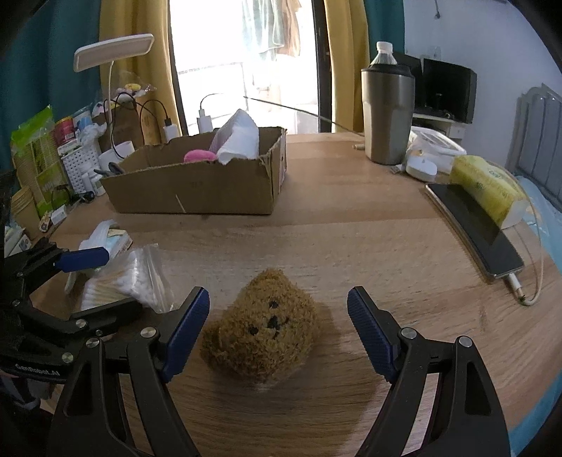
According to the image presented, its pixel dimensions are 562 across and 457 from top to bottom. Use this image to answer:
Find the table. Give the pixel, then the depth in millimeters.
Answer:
(351, 238), 192 millimeters

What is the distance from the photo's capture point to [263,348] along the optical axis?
0.323ft

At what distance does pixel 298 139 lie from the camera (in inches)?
17.41

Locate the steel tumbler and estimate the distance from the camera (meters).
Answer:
(386, 116), 0.259 meters

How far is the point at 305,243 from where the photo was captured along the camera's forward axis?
7.62 inches

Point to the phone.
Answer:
[474, 224]

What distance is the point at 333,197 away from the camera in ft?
0.81

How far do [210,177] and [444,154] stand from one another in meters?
0.37

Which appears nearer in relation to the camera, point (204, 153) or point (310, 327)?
point (310, 327)

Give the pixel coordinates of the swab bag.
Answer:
(133, 278)

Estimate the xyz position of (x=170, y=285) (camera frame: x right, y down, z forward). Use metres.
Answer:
(-0.094, 0.048, 0.167)

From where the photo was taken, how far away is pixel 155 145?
315mm

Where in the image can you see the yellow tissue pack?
[488, 186]

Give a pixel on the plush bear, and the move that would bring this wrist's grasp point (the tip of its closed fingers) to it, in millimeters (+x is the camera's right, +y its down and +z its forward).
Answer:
[263,330], offset (-9, 16, -25)

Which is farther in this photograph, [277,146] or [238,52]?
[238,52]

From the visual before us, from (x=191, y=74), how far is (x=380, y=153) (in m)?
2.06

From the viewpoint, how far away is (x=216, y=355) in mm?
99

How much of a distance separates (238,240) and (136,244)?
128 mm

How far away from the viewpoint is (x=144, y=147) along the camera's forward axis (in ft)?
1.03

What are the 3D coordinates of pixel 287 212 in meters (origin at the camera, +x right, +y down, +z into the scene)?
(0.011, -0.018, 0.232)

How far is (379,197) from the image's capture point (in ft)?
0.79

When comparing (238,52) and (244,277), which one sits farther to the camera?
(238,52)

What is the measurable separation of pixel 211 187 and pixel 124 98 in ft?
1.57
